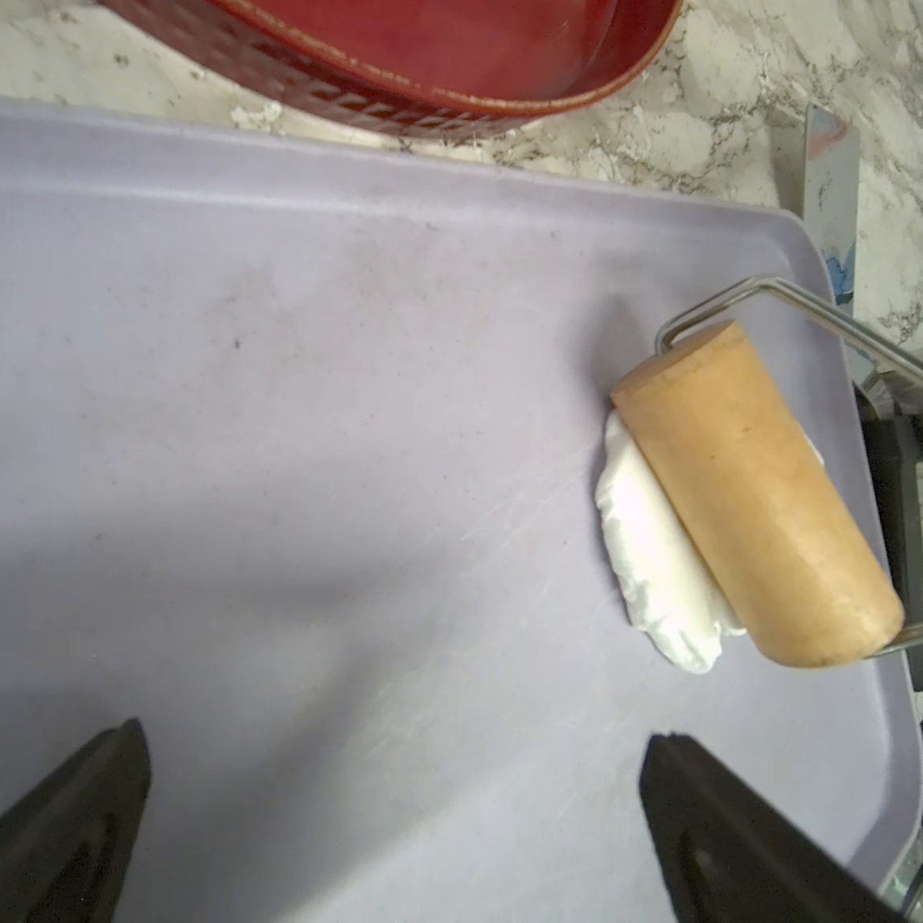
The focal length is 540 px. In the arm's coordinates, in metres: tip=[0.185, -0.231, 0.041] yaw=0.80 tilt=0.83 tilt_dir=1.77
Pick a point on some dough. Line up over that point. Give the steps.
Dough: at (674, 599)
Where the gripper would land: (326, 719)
Gap right in the picture ≈ 0.115 m
Gap up in the picture ≈ 0.021 m
Picture right, in the arm's axes = (cos(yaw), sin(yaw)) = (cos(0.80), sin(0.80)) = (0.697, 0.717)
Picture up, in the arm's axes = (-sin(yaw), cos(yaw)) = (-0.717, 0.697)
Move = gap right · picture right + gap up · picture up = 0.115 · (0.697, 0.717) + 0.021 · (-0.717, 0.697) = (0.065, 0.097) m
Goal = tip + move = (0.185, -0.231) + (0.065, 0.097) = (0.250, -0.134) m
Length of the move = √(0.065² + 0.097²) = 0.117 m
Already lined up (within 0.02 m)? 0.117 ≥ 0.02, so no
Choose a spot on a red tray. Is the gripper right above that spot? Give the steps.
Red tray: at (424, 52)
Where the gripper would land: (326, 719)
Gap right in the picture ≈ 0.023 m
Gap up in the picture ≈ 0.169 m
Picture right, in the arm's axes = (cos(yaw), sin(yaw)) = (cos(0.80), sin(0.80)) = (0.697, 0.717)
Picture up, in the arm's axes = (-sin(yaw), cos(yaw)) = (-0.717, 0.697)
Move = gap right · picture right + gap up · picture up = 0.023 · (0.697, 0.717) + 0.169 · (-0.717, 0.697) = (-0.105, 0.134) m
Goal = tip + move = (0.185, -0.231) + (-0.105, 0.134) = (0.080, -0.097) m
Length of the move = √((-0.105)² + 0.134²) = 0.170 m
Lined up (within 0.02 m)? 0.170 ≥ 0.02, so no
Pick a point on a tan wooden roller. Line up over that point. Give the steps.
Tan wooden roller: at (700, 403)
Where the gripper would land: (326, 719)
Gap right in the picture ≈ 0.097 m
Gap up in the picture ≈ 0.073 m
Picture right, in the arm's axes = (cos(yaw), sin(yaw)) = (cos(0.80), sin(0.80)) = (0.697, 0.717)
Picture up, in the arm's axes = (-sin(yaw), cos(yaw)) = (-0.717, 0.697)
Move = gap right · picture right + gap up · picture up = 0.097 · (0.697, 0.717) + 0.073 · (-0.717, 0.697) = (0.015, 0.120) m
Goal = tip + move = (0.185, -0.231) + (0.015, 0.120) = (0.200, -0.111) m
Length of the move = √(0.015² + 0.120²) = 0.121 m
Already lined up (within 0.02 m)? 0.121 ≥ 0.02, so no
